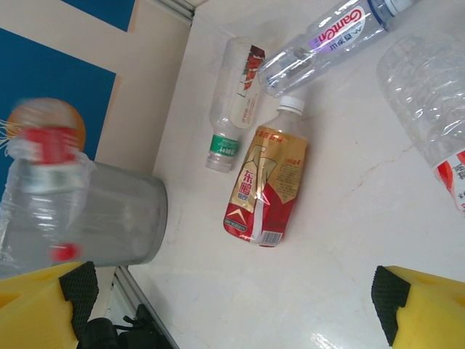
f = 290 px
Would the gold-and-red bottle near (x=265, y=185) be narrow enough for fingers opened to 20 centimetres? Yes.
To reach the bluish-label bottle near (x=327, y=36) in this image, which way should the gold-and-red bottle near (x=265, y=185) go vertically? Up.
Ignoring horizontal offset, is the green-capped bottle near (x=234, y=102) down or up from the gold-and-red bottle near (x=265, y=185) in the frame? Up.
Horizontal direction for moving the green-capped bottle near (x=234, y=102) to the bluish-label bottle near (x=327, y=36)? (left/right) Right.
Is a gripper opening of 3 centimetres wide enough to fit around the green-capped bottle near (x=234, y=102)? No.
